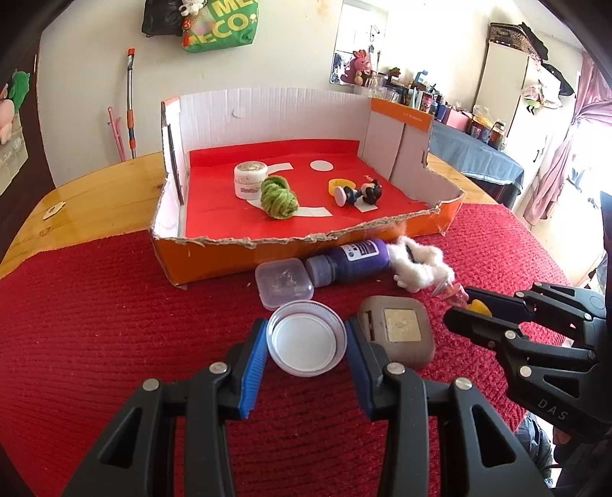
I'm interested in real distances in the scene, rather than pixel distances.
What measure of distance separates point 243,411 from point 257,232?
147 millimetres

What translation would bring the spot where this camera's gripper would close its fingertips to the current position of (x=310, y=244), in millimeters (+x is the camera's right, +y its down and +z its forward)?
(3, -47, 16)

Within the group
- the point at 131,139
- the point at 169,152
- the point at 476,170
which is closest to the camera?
the point at 169,152

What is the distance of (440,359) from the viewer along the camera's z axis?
0.13 meters

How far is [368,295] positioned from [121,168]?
0.45 metres

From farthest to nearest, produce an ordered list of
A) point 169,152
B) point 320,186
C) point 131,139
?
point 131,139 > point 320,186 > point 169,152

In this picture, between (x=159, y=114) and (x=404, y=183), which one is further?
(x=159, y=114)

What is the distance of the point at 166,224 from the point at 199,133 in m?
0.17

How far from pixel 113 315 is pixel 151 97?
123.4 cm

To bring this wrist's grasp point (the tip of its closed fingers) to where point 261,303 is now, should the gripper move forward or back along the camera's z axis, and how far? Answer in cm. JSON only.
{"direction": "forward", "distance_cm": 1.9}

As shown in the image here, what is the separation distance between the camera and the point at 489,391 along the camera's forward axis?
0.366 ft

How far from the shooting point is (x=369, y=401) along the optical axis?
0.221 ft

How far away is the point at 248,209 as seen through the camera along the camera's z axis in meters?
0.21

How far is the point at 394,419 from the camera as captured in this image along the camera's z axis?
57 mm

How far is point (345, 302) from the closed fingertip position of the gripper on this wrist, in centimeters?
3.9

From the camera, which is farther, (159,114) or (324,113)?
(159,114)

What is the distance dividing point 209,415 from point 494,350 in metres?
0.14

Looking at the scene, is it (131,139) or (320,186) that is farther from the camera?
(131,139)

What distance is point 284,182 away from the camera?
8.05 inches

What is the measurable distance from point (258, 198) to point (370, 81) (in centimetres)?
122.3

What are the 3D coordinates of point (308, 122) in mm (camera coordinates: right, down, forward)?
(3, -202, 289)

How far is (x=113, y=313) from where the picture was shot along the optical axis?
0.408 feet

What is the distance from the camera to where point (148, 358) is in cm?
11.1

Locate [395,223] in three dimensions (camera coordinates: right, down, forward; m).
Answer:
(0.065, -0.030, 0.161)

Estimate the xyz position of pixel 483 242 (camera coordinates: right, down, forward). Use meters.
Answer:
(0.227, -0.030, 0.237)

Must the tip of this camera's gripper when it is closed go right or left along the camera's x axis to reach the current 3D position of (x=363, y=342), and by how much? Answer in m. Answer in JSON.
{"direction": "right", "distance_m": 0.025}

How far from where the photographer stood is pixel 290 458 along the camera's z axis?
0.285 feet
